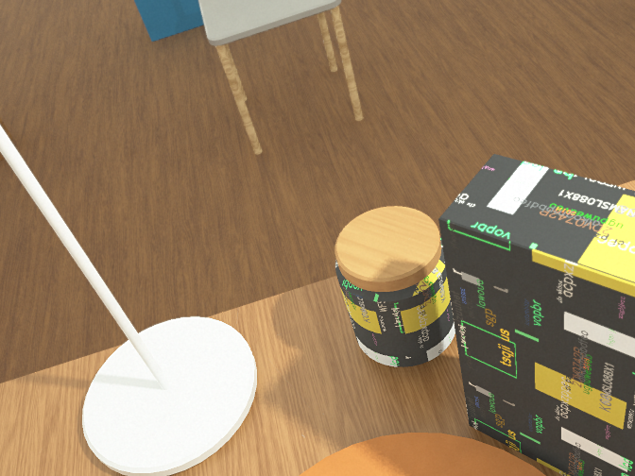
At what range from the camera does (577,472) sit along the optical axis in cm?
45.0

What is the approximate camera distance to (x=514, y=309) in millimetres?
374

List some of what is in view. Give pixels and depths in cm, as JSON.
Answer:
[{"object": "jar", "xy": [395, 285], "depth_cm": 48.7}]

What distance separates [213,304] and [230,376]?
140.6 cm

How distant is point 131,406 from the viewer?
0.573 metres

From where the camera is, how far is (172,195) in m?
2.381

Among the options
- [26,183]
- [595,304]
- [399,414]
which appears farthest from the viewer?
[399,414]

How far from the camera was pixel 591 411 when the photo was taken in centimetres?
39.3

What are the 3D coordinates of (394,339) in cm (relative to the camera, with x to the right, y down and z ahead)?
(5.9, 7.8, 52.5)

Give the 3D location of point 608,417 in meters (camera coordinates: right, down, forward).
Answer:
(0.163, 0.101, 0.387)

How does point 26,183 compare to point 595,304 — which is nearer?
point 595,304

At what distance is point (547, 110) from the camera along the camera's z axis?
2237 millimetres

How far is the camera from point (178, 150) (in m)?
2.574

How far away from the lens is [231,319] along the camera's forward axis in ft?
2.090

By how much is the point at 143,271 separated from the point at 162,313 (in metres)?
0.208

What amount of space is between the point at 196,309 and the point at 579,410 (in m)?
1.642

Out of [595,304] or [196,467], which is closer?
[595,304]

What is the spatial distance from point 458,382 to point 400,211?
14.1cm
